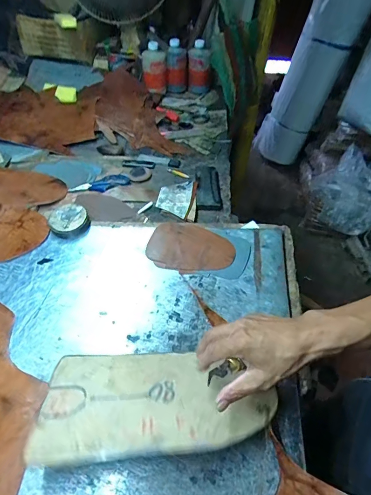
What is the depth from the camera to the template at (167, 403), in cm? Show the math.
Edge pixels: (40, 409), (278, 403)
Actual size across the view ≈ 30.9 cm
Apparent size = √((278 - 40)² + (409 - 403)²) = 238 px
Focal length ≈ 340 px
Depth = focal length × actual size / apparent size = 340 × 30.9 / 238 = 44.1 cm
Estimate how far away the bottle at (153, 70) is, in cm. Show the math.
Edge pixels: (153, 40), (153, 92)
Actual size across the view ≈ 16.7 cm
Apparent size = 92 - 40 = 52 px
Depth = focal length × actual size / apparent size = 340 × 16.7 / 52 = 109.2 cm
